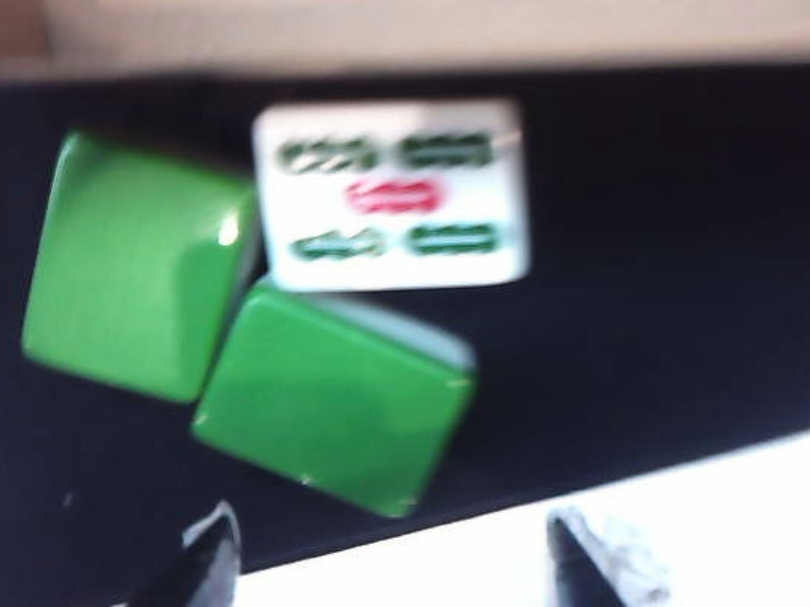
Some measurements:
the green-backed tile at (146, 246) measured width (inches):
1.4
the green-backed tile at (146, 246) distance to camera (inches):
4.7
